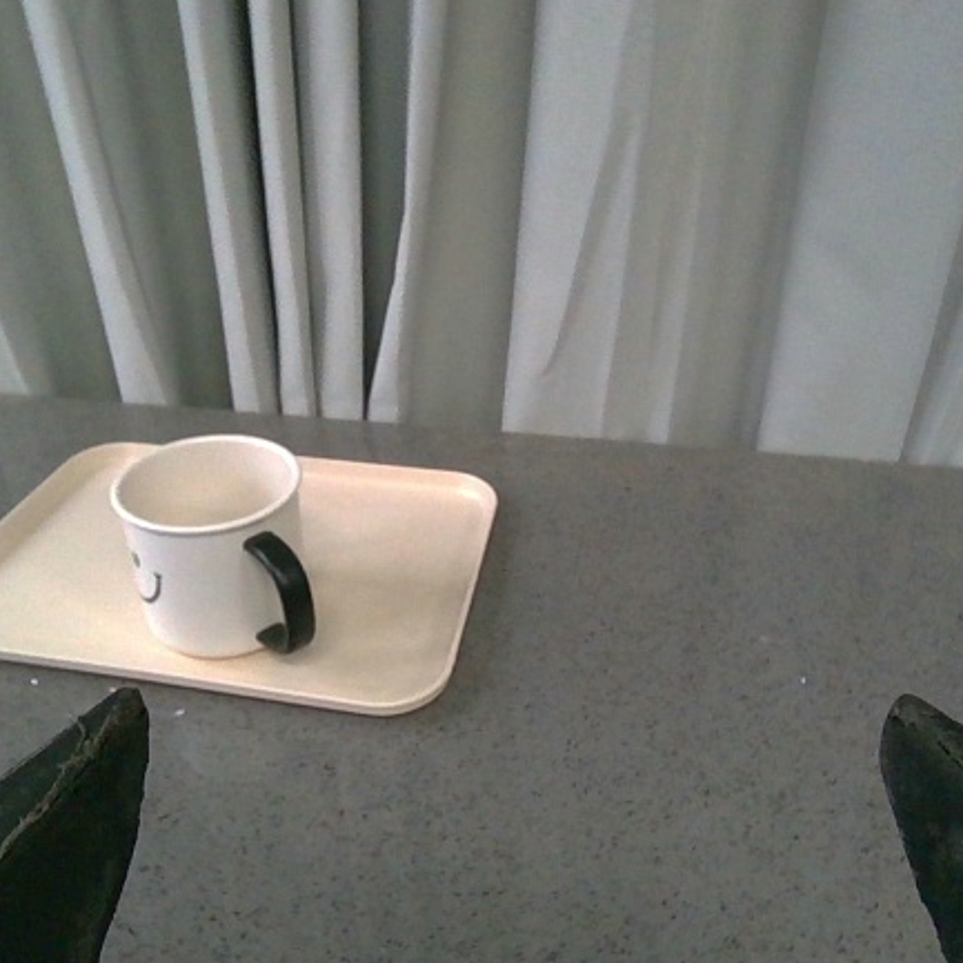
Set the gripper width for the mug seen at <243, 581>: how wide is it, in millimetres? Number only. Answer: 83
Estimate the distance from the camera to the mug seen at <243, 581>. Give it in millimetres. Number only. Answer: 439
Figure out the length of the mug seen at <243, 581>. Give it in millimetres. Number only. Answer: 121
